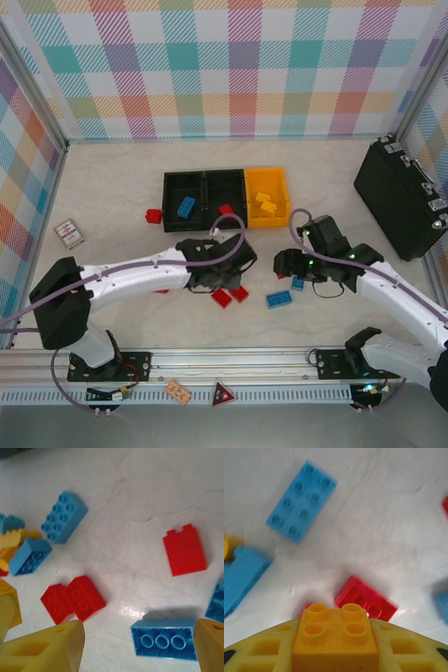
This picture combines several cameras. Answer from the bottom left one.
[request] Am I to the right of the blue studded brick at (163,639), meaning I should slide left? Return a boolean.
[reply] false
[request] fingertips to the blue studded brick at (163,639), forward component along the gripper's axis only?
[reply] The blue studded brick at (163,639) is 5.8 centimetres ahead.
